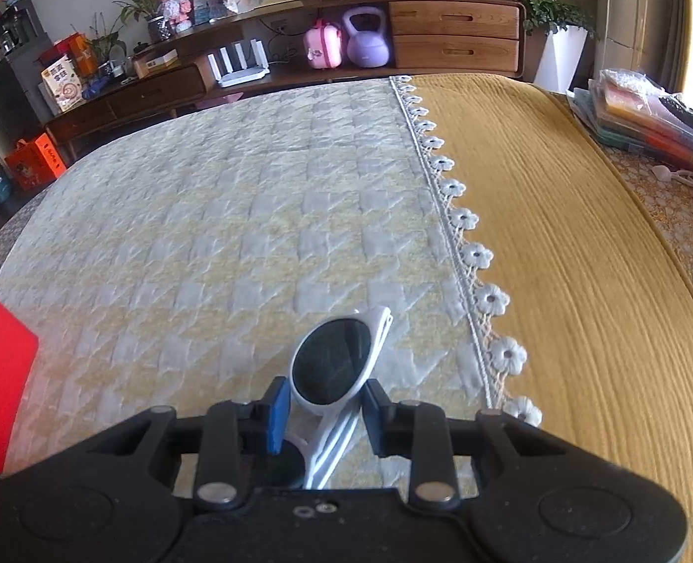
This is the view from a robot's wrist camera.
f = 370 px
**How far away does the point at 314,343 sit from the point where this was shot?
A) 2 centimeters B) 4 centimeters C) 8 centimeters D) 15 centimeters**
D

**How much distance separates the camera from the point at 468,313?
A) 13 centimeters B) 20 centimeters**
B

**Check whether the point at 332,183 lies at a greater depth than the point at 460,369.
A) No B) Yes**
B

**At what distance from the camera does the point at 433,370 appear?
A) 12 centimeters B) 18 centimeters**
B

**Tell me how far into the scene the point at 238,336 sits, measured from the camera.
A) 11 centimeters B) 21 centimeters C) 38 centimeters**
B

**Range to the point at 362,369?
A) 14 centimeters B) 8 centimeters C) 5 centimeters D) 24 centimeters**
A

